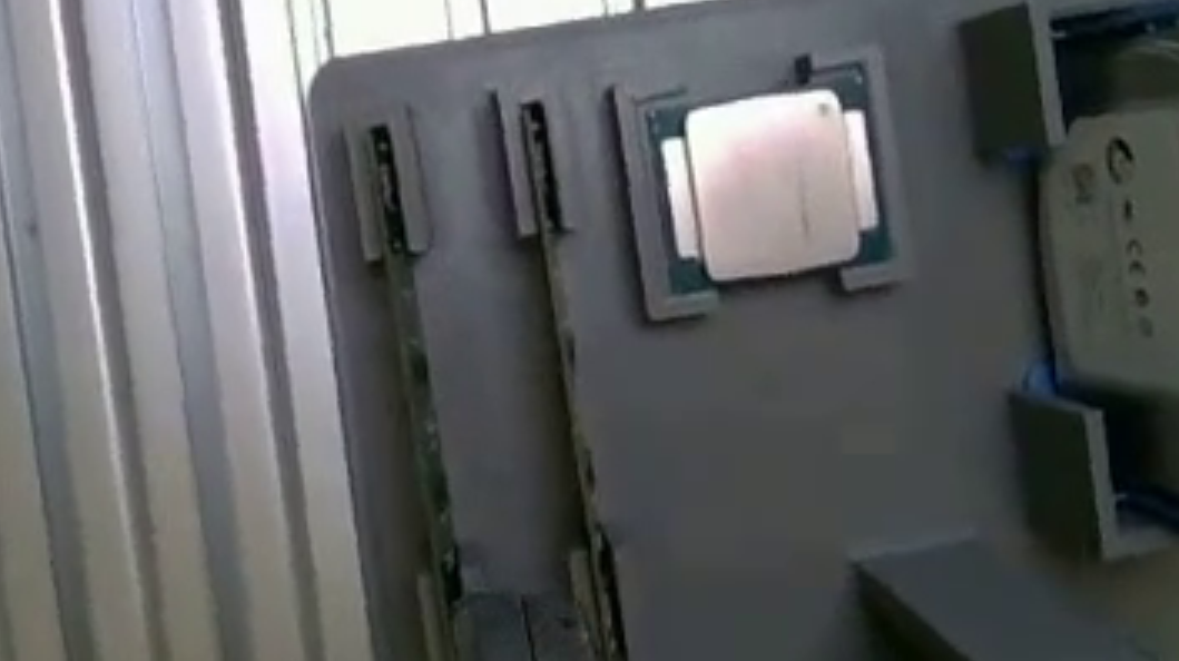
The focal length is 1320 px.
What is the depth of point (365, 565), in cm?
33.6
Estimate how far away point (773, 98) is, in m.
0.310
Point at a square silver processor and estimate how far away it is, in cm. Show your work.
Location: (766, 198)
Endpoints: (668, 200), (857, 173)
Span in pixels = sqrt((857 - 668)^2 + (200 - 173)^2) = 191 px
Actual span: about 4.5 cm
Depth = focal length * actual span / span in pixels = 1320 * 4.5 / 191 = 31.1 cm
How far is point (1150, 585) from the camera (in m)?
0.328
